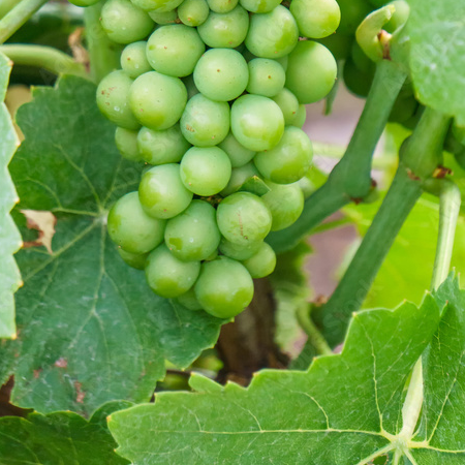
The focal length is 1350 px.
Q1. please estimate depth for the green leaf @ (84,272)
Give it in meters. Just the number.
A1. 0.338

Q2. What's the camera depth reading for the grape stem @ (379,233)? Give it in meters. Just the number.
A2. 0.337

Q3. Distance of the green grape @ (310,71) from the lens? Give it in meters. Just the number.
A3. 0.304

Q4. How far away from the viewer does point (241,217) sit? Give it in meters. Just the number.
A4. 0.297

Q5. Kindly provide the distance between the green grape @ (310,71) and the green leaf @ (84,272). Give it in meters. Just the number.
A5. 0.081

